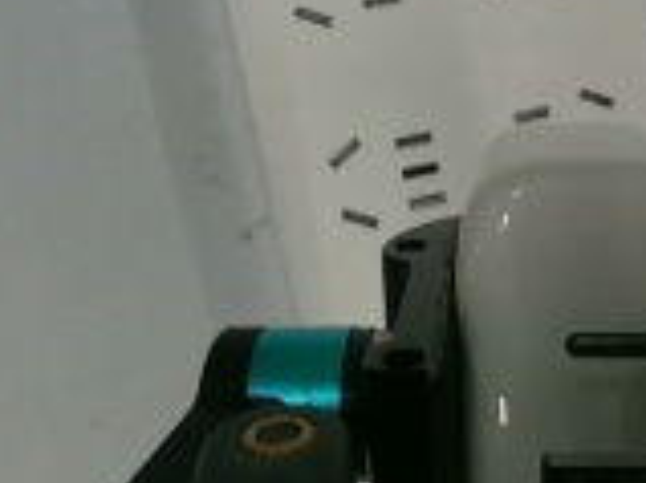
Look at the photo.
Query: Range to point <343, 436>, in centimeters?
Result: Its depth is about 7.1 cm.
Query: What's the depth of point <591, 245> in this frame, in centimeters?
Result: Close to 8.2 cm.
Query: Which lies at a shorter distance from the camera: point <420, 399> or point <75, 444>?
Result: The closer one is point <420, 399>.
Query: Point <225, 395> or point <38, 245>, which one's closer?
Result: Going with point <225, 395>.
Query: What distance separates point <229, 79> from the camera, in centimeters?
Result: Roughly 21.2 cm from the viewpoint.
Query: In three-dimensional space, how far apart are point <420, 399> and point <38, 245>, in centimeters?
Result: Just about 15.8 cm.
